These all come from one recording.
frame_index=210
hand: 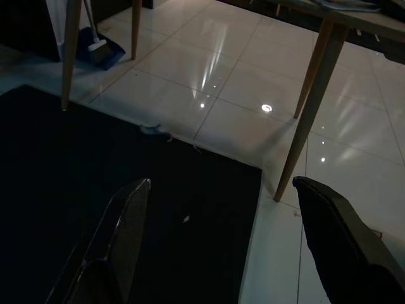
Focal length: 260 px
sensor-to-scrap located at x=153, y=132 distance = 122 cm
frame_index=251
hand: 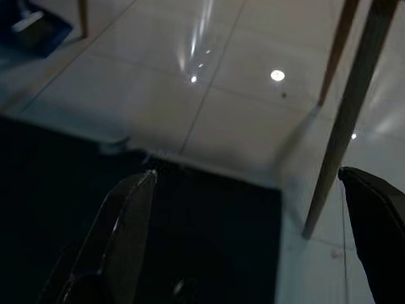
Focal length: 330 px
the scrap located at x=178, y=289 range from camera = 84 cm
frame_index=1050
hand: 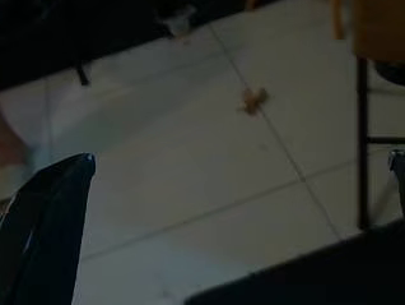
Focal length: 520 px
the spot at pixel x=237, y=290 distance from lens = 93 cm
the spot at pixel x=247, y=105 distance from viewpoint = 128 cm
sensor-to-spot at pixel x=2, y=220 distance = 8 cm
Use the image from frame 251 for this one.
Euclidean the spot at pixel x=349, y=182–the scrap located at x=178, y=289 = 81 cm
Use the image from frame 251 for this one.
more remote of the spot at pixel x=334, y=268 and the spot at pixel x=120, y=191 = the spot at pixel x=334, y=268
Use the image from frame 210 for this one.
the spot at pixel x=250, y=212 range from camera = 100 cm
